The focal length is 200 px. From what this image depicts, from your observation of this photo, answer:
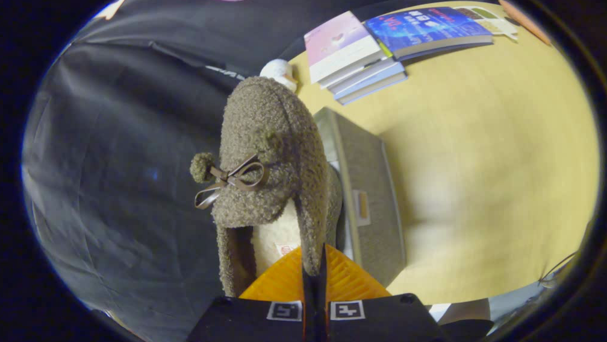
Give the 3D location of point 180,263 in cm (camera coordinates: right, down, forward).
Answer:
(-43.7, 36.3, 51.6)

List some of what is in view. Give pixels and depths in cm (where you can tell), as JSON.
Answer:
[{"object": "storage box", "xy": [371, 202], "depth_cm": 22.9}, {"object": "desk", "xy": [498, 162]}, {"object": "shoe", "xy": [270, 174]}]

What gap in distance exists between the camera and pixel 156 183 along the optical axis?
21.54 inches

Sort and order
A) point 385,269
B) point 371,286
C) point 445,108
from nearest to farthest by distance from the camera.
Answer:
1. point 371,286
2. point 385,269
3. point 445,108

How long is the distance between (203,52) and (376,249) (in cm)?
99.9

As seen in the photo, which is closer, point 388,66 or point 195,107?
point 388,66

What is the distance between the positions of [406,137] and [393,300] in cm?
34.0

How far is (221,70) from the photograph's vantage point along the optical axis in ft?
2.520

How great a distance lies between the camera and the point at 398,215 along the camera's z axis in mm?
311

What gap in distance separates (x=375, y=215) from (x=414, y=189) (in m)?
0.137

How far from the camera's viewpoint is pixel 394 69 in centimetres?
31.2

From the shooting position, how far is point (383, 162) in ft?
1.047

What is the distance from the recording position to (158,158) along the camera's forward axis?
1.869ft

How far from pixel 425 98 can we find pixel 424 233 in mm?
287

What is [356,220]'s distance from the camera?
186 millimetres

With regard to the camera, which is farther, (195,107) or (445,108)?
(195,107)

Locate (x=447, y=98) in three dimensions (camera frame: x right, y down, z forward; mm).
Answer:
(260, -157, 269)

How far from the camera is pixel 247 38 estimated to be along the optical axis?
0.613 metres
